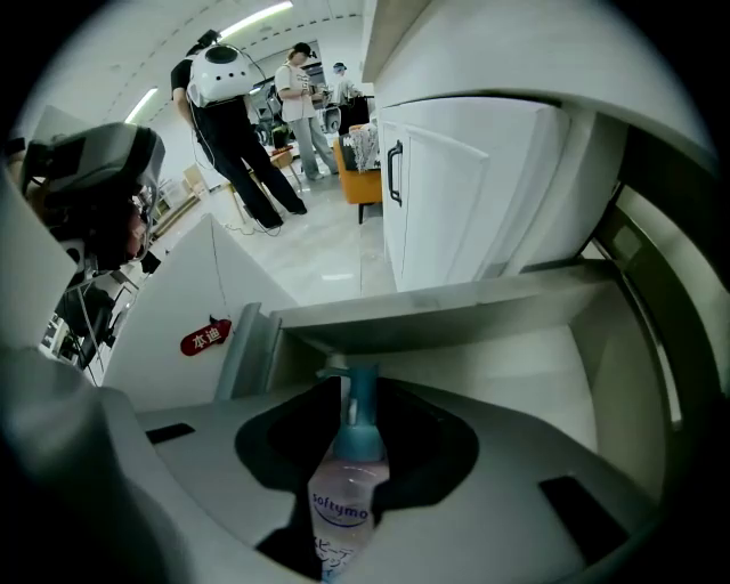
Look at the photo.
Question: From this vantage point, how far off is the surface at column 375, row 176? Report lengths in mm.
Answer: 854

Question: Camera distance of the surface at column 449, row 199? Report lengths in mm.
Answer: 126

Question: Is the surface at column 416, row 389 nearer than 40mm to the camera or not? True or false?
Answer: false

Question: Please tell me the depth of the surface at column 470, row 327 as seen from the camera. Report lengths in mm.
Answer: 95

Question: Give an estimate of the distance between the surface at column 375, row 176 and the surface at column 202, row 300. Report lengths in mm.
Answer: 1045

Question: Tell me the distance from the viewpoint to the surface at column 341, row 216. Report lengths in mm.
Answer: 1251

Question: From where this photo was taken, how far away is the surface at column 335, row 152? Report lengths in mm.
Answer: 789

